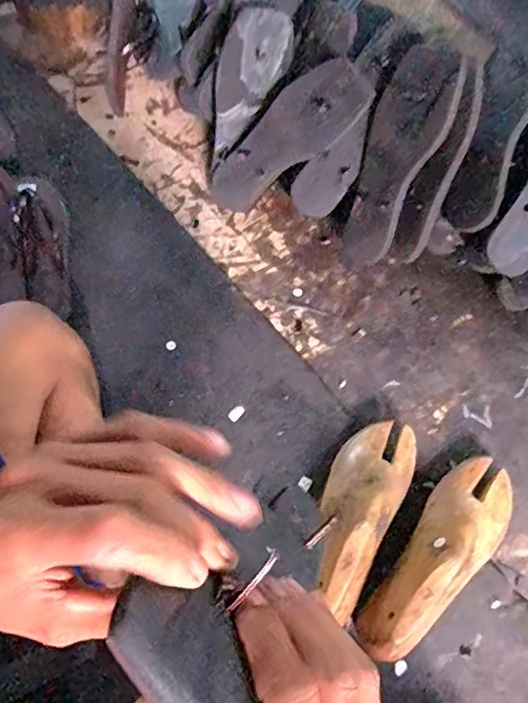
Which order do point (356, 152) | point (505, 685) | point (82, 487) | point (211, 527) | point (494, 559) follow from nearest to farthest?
point (82, 487) < point (211, 527) < point (505, 685) < point (494, 559) < point (356, 152)

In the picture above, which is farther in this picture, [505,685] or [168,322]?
[168,322]

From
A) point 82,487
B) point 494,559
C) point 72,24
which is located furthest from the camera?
point 72,24

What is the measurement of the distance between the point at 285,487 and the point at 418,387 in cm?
20.4

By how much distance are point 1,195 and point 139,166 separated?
19.4 centimetres

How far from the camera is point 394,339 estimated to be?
65.7 centimetres

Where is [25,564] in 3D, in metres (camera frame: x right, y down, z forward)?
(-0.088, 0.079, 0.188)

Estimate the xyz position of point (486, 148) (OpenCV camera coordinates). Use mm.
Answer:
(249, -226, 589)

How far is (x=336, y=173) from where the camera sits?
65.5 centimetres

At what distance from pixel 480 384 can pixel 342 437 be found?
187 millimetres

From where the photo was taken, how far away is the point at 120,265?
0.69m

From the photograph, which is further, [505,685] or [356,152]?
[356,152]

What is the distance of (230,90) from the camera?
679 millimetres

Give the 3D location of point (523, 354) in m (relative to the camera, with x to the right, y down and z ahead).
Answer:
(0.325, 0.004, 0.652)

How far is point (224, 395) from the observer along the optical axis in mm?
609

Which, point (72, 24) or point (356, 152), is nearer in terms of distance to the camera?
point (356, 152)

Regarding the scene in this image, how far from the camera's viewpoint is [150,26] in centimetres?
80.3

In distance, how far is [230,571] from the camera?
0.23 meters

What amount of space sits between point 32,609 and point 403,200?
56.1 cm

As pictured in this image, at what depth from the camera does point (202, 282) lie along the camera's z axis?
2.267 feet

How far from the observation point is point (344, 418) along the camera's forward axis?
0.61 m

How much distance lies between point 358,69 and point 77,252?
0.41m

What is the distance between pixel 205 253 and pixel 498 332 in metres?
0.40
